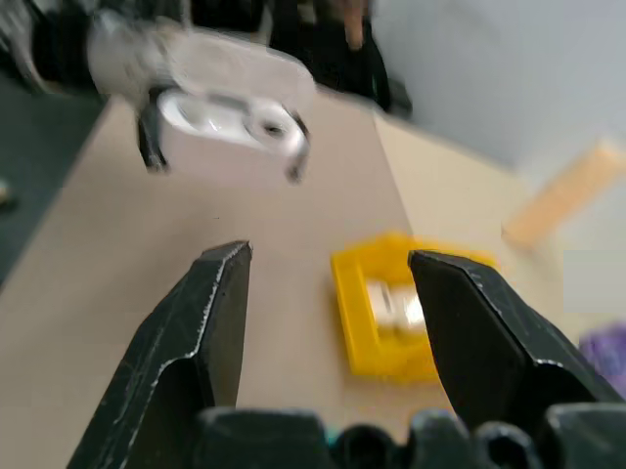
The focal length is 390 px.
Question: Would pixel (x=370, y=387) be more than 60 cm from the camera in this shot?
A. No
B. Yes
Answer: A

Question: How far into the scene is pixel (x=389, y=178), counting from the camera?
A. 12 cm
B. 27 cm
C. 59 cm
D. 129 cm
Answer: C

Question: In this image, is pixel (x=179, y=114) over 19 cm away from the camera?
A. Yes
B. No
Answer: B

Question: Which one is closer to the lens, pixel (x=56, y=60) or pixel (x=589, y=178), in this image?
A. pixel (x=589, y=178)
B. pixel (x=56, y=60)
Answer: B

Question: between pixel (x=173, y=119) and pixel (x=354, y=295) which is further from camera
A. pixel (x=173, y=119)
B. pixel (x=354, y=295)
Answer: B

